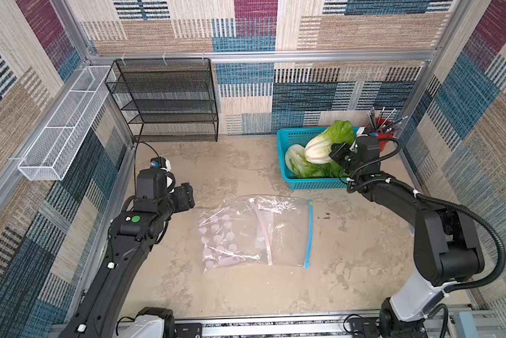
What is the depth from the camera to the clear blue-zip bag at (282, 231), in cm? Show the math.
Actual size ≈ 24.5 cm
Opposite edges: (280, 266), (283, 196)
Apparent size = √((283 − 280)² + (266 − 196)²) = 70 px
Focal length ≈ 280 px
Distance = focal length × actual size / apparent size = 280 × 24.5 / 70 = 98.0 cm
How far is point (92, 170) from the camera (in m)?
0.98
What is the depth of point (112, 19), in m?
0.86
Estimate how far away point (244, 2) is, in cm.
83.2
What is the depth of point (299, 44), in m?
0.95
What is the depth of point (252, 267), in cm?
84.7
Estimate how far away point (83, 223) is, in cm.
92.5
